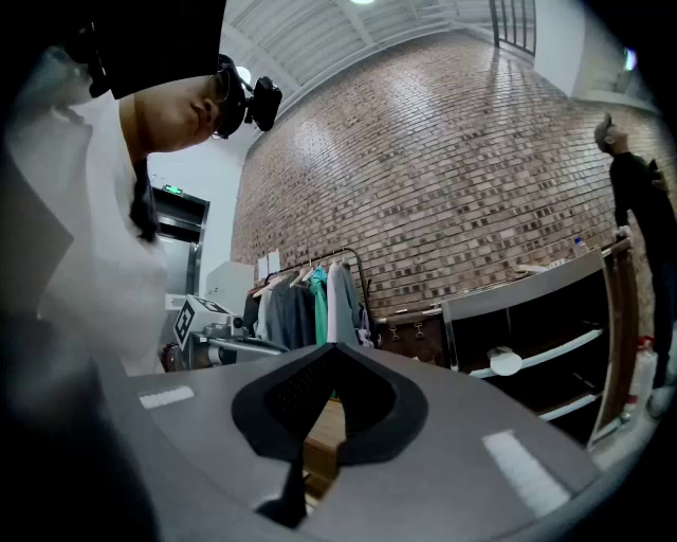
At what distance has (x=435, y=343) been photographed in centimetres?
54.1

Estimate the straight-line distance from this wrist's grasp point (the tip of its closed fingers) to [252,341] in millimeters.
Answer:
169

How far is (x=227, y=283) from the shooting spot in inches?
64.92

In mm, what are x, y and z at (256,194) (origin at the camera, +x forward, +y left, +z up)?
(2369, 1360, 1223)

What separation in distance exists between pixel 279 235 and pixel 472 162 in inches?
78.62

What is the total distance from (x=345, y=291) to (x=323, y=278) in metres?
0.189

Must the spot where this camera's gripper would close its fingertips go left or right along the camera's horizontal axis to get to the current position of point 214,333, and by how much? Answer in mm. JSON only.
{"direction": "left", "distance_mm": 158}

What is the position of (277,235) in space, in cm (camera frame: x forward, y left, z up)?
(185.8, 73.4, 38.9)

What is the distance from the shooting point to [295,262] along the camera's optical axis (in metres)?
1.628

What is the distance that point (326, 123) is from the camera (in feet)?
5.699

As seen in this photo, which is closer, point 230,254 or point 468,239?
point 468,239

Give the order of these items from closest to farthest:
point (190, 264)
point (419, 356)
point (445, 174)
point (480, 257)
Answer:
point (419, 356), point (480, 257), point (445, 174), point (190, 264)

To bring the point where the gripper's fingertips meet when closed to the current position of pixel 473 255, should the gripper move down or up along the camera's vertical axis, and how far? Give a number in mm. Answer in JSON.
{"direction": "up", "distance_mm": 127}

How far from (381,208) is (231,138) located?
4288 mm

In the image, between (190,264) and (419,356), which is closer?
(419,356)

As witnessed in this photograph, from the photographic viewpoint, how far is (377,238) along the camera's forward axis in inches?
47.06

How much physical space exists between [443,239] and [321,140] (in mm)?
1880

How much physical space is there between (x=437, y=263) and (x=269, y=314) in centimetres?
118.6

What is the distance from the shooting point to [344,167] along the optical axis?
1456 millimetres

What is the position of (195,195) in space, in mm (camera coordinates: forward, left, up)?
(2126, 2526, 1277)

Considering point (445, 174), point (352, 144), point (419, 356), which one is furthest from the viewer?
point (352, 144)

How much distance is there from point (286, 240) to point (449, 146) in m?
1.807

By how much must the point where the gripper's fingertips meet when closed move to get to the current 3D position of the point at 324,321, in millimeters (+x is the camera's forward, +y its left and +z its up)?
(738, 68, -241)

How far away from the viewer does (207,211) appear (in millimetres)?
2303

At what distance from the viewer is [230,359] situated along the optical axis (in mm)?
151

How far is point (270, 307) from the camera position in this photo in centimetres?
103.9

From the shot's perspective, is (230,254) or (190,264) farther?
(230,254)
